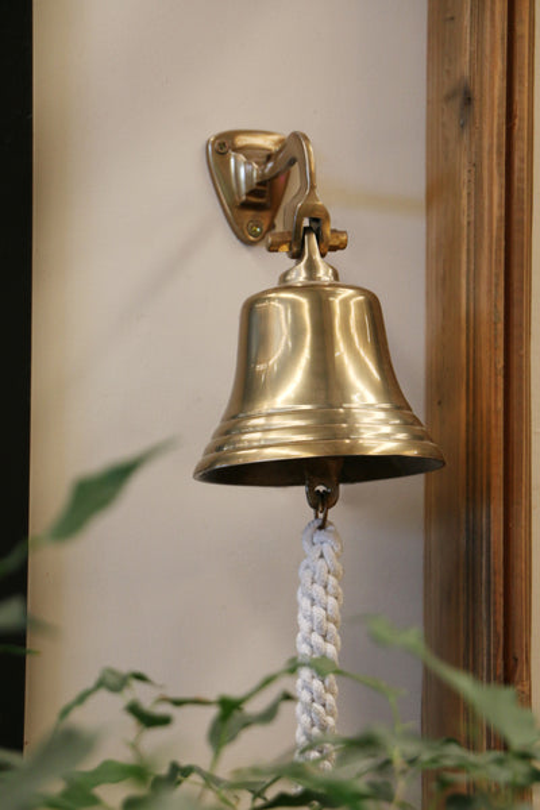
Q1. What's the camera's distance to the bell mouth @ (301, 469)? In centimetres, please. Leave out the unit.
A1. 83.9

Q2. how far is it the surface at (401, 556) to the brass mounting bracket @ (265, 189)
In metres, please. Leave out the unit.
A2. 0.260

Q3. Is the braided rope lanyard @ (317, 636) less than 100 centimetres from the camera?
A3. yes

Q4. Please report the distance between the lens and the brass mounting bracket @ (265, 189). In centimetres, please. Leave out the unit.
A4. 92.5

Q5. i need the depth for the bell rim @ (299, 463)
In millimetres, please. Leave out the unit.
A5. 833

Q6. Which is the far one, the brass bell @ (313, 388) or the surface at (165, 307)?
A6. surface at (165, 307)

